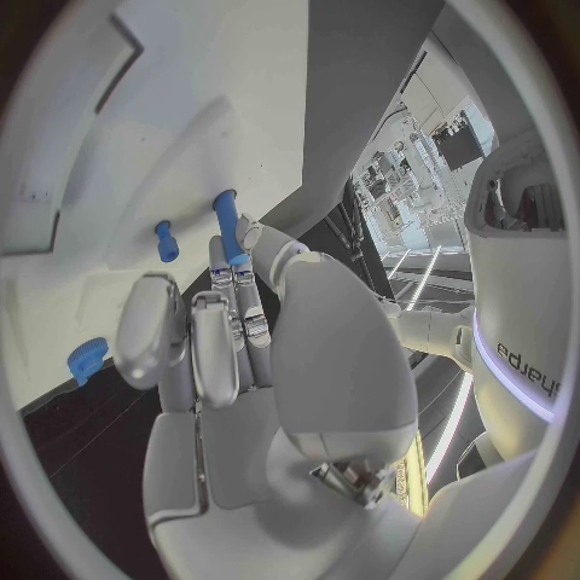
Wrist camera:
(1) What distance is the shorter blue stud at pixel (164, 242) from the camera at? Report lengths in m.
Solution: about 0.085 m
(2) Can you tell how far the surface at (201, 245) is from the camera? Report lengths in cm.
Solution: about 15.8 cm
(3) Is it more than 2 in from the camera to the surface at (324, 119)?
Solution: yes
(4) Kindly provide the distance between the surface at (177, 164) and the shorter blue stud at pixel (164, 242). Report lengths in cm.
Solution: about 4.0 cm
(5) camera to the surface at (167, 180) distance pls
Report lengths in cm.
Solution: about 6.7 cm
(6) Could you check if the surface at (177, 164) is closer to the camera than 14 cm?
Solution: yes
